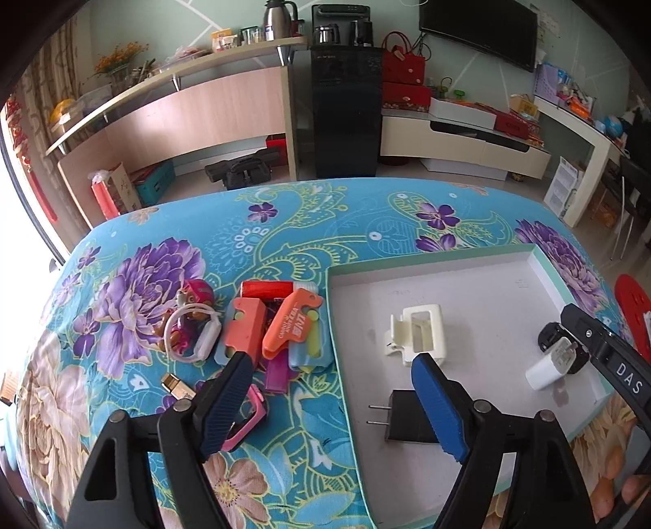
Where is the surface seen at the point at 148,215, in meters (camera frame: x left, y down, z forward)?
(0.339, -0.134, 0.361)

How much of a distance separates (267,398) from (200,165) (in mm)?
1710

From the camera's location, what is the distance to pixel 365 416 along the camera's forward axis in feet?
0.579

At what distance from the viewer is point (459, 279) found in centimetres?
25.7

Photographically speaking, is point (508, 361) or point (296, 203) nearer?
point (508, 361)

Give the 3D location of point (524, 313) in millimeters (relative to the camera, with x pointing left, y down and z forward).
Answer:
(-223, 30, 223)

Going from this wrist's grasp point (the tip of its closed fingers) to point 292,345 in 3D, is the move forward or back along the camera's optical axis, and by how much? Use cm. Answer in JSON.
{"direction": "forward", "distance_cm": 6.7}

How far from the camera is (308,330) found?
8.18 inches

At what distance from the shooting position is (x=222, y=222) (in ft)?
1.060

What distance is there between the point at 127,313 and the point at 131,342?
0.045m

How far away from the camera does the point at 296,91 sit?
3.492ft

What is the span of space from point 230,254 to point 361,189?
214mm

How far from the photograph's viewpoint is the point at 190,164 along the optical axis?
1.354 metres

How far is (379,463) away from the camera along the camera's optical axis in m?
0.152

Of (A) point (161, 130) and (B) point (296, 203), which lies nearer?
(B) point (296, 203)

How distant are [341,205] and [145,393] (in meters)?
0.331

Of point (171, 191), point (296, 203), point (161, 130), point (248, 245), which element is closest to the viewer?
point (248, 245)

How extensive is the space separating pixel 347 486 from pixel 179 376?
0.582 ft

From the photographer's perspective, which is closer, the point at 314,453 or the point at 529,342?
the point at 314,453

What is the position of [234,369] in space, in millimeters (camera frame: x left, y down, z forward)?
(38, 33, 91)

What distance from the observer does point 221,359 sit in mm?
194

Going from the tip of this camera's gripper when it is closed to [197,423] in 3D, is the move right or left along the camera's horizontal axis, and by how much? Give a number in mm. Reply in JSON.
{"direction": "left", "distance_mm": 41}

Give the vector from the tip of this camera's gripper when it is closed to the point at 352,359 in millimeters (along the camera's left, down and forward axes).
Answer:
(-20, 28, 77)

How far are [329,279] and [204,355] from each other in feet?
0.445

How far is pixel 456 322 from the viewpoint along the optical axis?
22.3cm

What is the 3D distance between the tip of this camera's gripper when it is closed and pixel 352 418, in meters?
0.083

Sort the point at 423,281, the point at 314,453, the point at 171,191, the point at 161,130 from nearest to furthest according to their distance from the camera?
the point at 314,453, the point at 423,281, the point at 161,130, the point at 171,191
